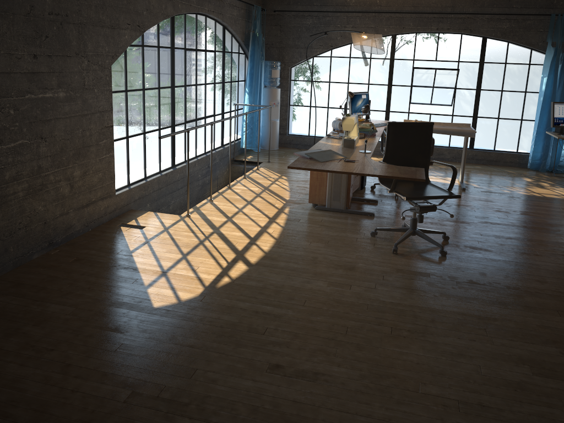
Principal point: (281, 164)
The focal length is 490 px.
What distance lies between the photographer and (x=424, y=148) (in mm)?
4240

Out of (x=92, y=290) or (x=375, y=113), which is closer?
(x=92, y=290)

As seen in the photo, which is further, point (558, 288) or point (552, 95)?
point (552, 95)

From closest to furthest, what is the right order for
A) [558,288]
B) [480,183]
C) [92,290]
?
[92,290], [558,288], [480,183]

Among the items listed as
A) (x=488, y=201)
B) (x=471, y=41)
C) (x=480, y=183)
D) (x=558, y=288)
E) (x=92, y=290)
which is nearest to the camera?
(x=92, y=290)

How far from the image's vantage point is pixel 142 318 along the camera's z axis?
2.79 metres

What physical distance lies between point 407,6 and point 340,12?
1.04m

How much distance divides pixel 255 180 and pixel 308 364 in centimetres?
378

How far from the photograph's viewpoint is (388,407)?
84.5 inches

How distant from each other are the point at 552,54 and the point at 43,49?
676 cm

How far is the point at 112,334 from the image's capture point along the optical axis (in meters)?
2.62

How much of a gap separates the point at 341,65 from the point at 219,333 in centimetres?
2185

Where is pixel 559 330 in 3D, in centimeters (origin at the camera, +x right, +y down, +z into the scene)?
(162, 97, 285)

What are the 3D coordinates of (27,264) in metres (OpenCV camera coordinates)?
(-1.80, 0.71, 3.44)

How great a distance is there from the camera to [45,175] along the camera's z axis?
3.58 metres

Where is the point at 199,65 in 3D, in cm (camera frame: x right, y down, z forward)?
(-548, -655, 3236)

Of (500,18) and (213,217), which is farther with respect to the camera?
(500,18)

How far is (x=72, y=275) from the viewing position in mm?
3304

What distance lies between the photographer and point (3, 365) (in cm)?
233

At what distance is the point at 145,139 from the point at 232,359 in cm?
307

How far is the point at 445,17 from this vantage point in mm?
7452

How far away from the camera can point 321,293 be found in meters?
3.18

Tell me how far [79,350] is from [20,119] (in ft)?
5.50
